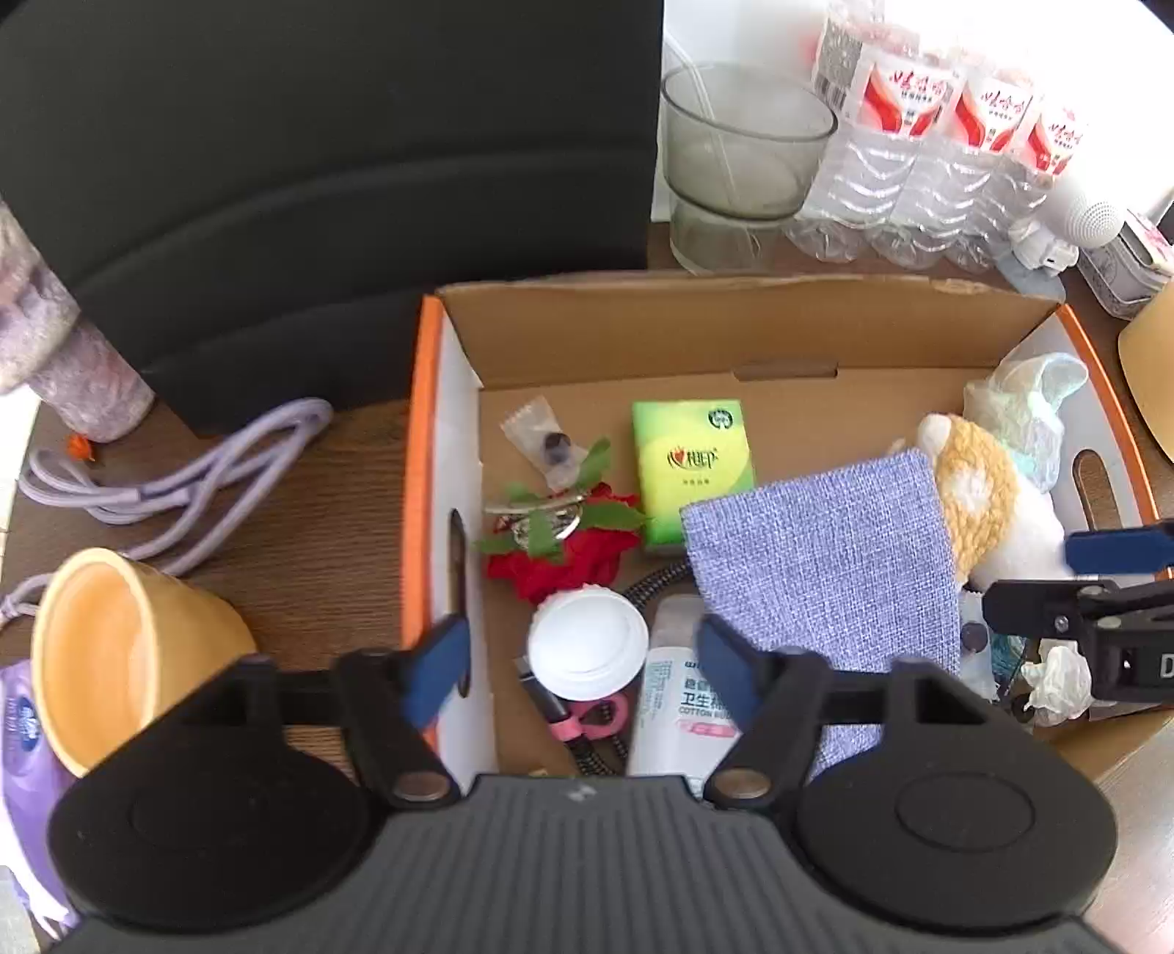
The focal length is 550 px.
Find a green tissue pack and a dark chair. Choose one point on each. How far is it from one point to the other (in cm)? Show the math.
Green tissue pack: pixel (690, 463), depth: about 22.3 cm
Dark chair: pixel (331, 184), depth: about 15.3 cm
Difference across the image: about 16.2 cm
Depth difference = 22.3 - 15.3 = 7.0 cm
Straight-line distance = sqrt(difference across the image^2 + depth difference^2) = sqrt(16.2^2 + 7.0^2) = 17.6 cm
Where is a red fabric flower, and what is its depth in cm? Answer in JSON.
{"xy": [573, 558], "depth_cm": 19.1}
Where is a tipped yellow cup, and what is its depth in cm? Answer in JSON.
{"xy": [125, 654], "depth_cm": 19.3}
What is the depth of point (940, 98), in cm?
17.7
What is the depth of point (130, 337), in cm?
18.7
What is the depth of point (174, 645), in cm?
15.4
